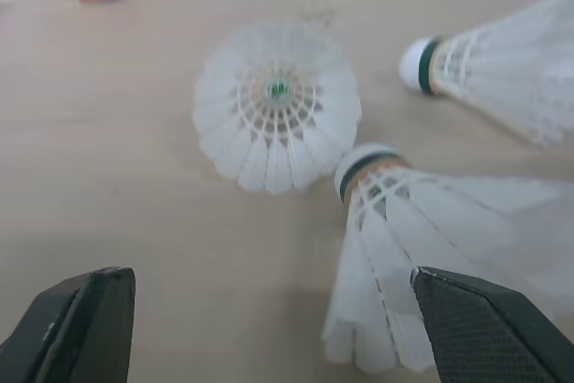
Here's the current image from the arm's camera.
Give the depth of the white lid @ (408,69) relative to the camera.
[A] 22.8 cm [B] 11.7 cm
A
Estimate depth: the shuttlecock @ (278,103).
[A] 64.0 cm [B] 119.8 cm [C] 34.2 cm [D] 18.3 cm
D
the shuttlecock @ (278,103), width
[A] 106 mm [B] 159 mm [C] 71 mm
C
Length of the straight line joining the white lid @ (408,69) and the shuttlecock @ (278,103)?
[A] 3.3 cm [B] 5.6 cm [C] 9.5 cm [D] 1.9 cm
C
